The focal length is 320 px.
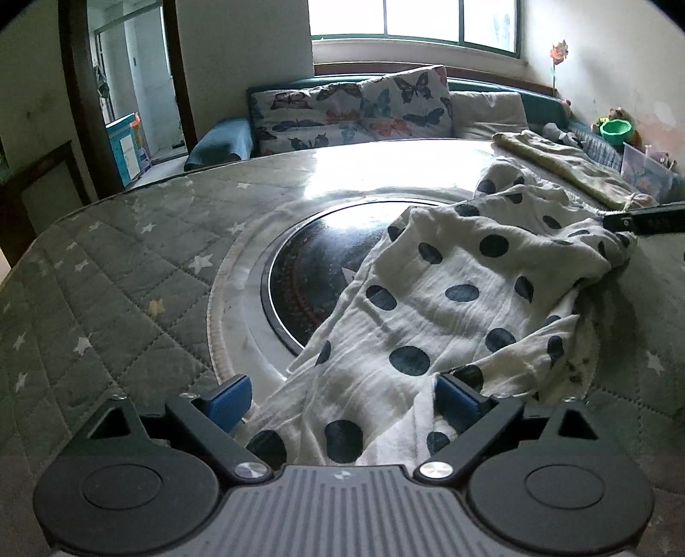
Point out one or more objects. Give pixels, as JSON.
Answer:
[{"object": "dark round glass inset", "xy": [317, 266]}, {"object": "green bowl", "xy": [617, 128]}]

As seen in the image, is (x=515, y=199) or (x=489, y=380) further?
(x=515, y=199)

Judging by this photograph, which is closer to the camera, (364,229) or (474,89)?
(364,229)

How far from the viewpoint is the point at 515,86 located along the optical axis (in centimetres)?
178.0

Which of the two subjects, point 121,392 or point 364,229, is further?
point 364,229

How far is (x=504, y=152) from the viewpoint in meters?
0.479

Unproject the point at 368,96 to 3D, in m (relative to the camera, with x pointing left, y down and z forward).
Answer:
(-0.126, -1.082, 1.431)

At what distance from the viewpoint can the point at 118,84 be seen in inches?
92.48

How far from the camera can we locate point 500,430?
0.072m

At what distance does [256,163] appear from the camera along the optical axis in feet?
1.439

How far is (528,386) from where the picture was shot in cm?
13.5

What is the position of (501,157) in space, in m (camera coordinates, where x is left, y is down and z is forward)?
(-0.263, -0.241, 0.447)

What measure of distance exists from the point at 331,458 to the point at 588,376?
15.9cm

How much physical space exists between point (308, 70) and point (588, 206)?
178.1 cm

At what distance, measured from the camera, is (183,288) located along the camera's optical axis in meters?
0.231

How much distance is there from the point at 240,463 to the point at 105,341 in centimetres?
20.3

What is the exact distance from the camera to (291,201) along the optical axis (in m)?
0.331

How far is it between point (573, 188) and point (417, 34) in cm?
252.2
